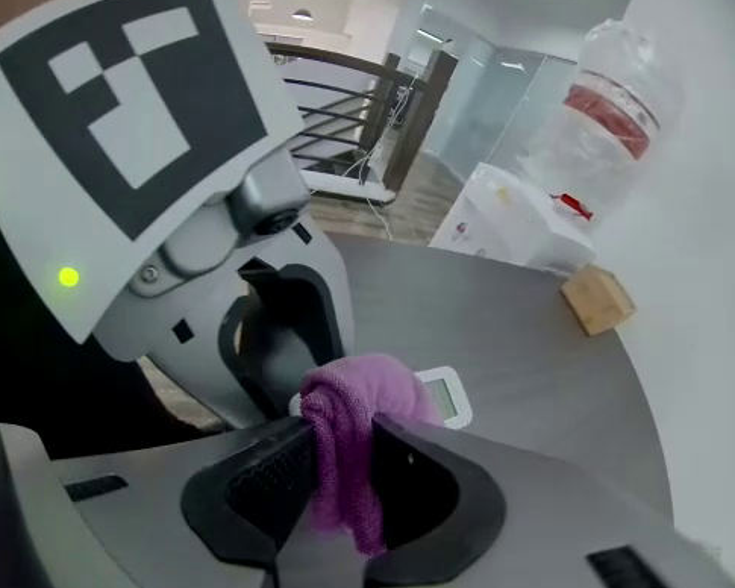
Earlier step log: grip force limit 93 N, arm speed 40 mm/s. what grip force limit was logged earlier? 93 N
How much distance separates the camera from the purple cloth at column 362, row 402? Tell me briefly. Maybe 8.2cm.
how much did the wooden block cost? Can't tell the block's price from a photo.
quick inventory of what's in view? A purple cloth, a white device with a small screen, a wooden block, a gray table, a water dispenser with a clear bottle, a railing, and two grippers, one with a black-and-white marker.
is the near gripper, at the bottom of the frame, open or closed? Partly closed, gripping something
Estimate how far the purple cloth at column 362, row 402 lies from the point at column 144, row 312 in the physical scene. Answer in a sentence. It's about 9.8cm.
